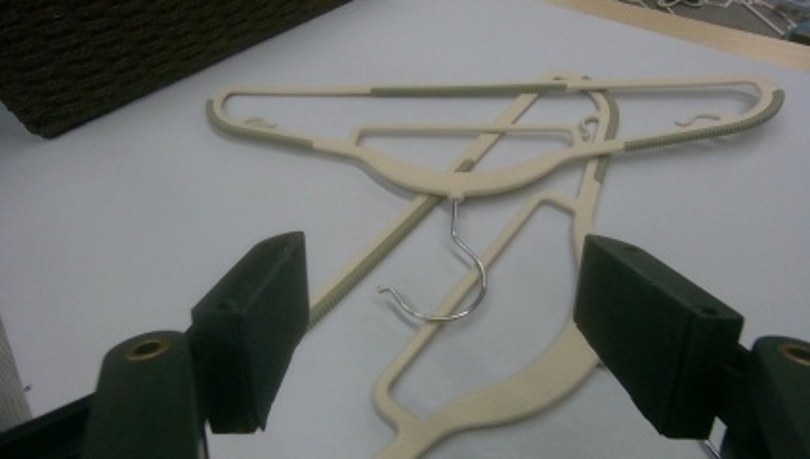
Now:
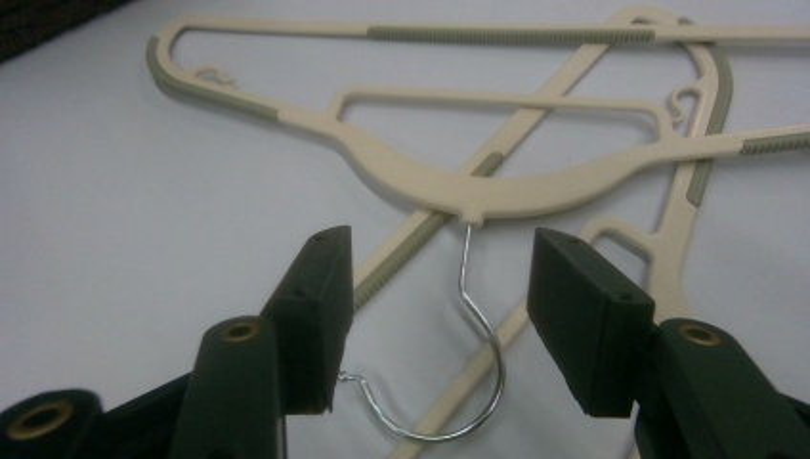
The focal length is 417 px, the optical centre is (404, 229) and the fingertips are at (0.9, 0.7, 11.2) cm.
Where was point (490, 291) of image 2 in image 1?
[472, 241]
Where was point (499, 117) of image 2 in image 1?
[469, 139]
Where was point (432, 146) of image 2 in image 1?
[425, 158]
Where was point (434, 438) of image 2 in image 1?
[446, 318]
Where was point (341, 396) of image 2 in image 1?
[376, 307]
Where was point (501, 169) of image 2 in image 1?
[474, 168]
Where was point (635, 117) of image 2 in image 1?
[558, 135]
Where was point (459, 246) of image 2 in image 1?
[449, 216]
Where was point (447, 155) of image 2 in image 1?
[436, 163]
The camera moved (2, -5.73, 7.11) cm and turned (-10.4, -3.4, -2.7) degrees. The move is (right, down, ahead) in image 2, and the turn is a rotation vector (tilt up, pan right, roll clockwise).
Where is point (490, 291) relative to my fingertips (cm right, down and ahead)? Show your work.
Same point in image 1: (472, 241)
Lens distortion: small
Corrected for the turn = (472, 241) rotated by (10.4, 3.4, 2.7) degrees = (500, 168)
Disparity in y = 168 - 291 = -123 px
Pixels from centre = 168 - 229 = -61 px
Depth = (focal length * move down - pixels from centre * move ahead) / disparity = (417 * (-5.73) - (-61) * 7.11) / (-123) = (-2389.41 - (-433.71)) / (-123) = -1955.7 / (-123) = 15.9 cm
Right of the camera = (x - centre x) * depth / focal length = (490 - 404) * 15.9 / 417 = 3.3 cm
Down from the camera = (y - centre y) * depth / focal length = (291 - 229) * 15.9 / 417 = 2.4 cm
Offset = (right, down, depth) - fingertips = (3.3, 2.4, 15.9) - (0.9, 0.7, 11.2) = (2.4, 1.7, 4.7) cm
Between the fingers? no
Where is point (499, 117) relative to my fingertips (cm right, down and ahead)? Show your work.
Same point in image 1: (469, 139)
Lens distortion: small
Corrected for the turn = (469, 139) rotated by (10.4, 3.4, 2.7) degrees = (506, 58)
Disparity in y = 58 - 117 = -59 px
Pixels from centre = 58 - 229 = -171 px
Depth = (focal length * move down - pixels from centre * move ahead) / disparity = (417 * (-5.73) - (-171) * 7.11) / (-59) = (-2389.41 - (-1215.81)) / (-59) = -1173.6 / (-59) = 19.9 cm
Right of the camera = (x - centre x) * depth / focal length = (499 - 404) * 19.9 / 417 = 4.5 cm
Down from the camera = (y - centre y) * depth / focal length = (117 - 229) * 19.9 / 417 = -5.3 cm
Offset = (right, down, depth) - fingertips = (4.5, -5.3, 19.9) - (0.9, 0.7, 11.2) = (3.6, -6.0, 8.7) cm
Between the fingers? no
